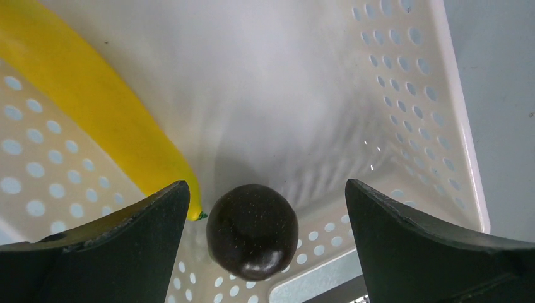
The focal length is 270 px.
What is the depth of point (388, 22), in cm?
13.4
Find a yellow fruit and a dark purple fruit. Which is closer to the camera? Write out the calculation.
Yellow fruit: at (43, 48), depth ~ 14.1 cm
Dark purple fruit: at (251, 225), depth ~ 17.3 cm
Compare the depths: 14.1 < 17.3
Closer: yellow fruit
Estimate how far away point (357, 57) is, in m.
0.181
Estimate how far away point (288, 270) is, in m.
0.211
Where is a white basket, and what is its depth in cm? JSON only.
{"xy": [299, 93], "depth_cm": 19.5}
